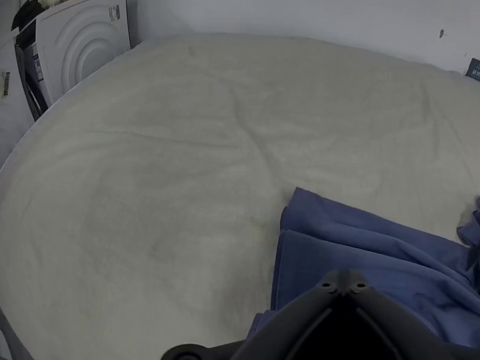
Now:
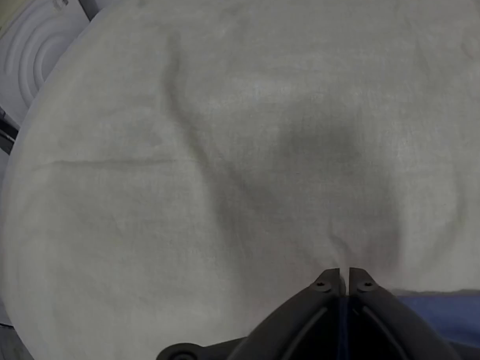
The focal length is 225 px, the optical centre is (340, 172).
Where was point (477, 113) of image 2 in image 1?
[398, 152]
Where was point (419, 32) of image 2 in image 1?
[374, 112]
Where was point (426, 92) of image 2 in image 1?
[370, 140]
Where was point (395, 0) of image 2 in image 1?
[365, 93]
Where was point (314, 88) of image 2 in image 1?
[315, 132]
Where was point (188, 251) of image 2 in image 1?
[245, 184]
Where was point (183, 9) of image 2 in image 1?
[233, 72]
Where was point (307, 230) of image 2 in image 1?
[307, 182]
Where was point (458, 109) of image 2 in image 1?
[387, 149]
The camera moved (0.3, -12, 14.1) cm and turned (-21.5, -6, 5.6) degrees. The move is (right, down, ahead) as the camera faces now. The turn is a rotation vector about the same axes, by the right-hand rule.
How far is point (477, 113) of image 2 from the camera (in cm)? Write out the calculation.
Same point in image 1: (398, 152)
Lens distortion: too large to triangulate
Depth by eye ≈ 16.7 cm
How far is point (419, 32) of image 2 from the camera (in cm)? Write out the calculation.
Same point in image 1: (374, 112)
Lens distortion: too large to triangulate
Depth by eye ≈ 20.8 cm
